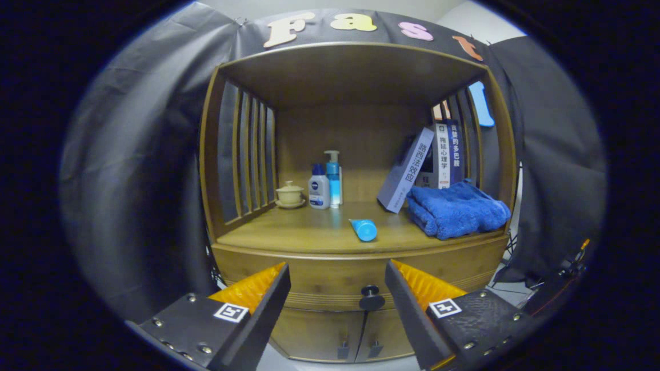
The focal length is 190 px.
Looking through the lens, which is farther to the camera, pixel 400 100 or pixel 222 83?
pixel 400 100

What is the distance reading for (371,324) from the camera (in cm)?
25.0

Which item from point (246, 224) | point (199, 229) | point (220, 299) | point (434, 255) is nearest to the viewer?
point (220, 299)

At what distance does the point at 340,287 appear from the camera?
24.5cm

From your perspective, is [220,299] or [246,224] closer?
[220,299]

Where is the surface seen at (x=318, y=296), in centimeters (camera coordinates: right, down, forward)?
(-2.2, 20.4, 25.0)

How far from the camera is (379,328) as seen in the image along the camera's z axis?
0.248 metres

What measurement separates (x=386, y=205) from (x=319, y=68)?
397 millimetres

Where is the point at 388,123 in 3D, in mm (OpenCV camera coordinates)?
(190, -241, 569)

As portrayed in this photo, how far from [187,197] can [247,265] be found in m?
0.545

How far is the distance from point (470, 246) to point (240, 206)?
1.481ft

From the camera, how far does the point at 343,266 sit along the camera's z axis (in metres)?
0.240

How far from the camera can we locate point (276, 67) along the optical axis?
0.986 feet

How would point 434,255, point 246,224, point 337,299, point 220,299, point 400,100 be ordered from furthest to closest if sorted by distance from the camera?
point 400,100 → point 246,224 → point 337,299 → point 434,255 → point 220,299

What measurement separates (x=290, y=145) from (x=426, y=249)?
53.0cm

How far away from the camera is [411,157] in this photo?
41.5 cm

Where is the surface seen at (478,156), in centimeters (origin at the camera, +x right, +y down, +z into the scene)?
(32.5, -8.1, 31.5)

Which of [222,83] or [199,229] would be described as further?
[199,229]

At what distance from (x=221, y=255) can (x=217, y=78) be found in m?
0.376

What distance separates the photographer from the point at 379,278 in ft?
0.777

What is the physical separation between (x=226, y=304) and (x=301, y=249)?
19.8cm

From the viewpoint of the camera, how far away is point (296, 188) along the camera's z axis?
1.727 feet

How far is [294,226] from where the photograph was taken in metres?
0.359
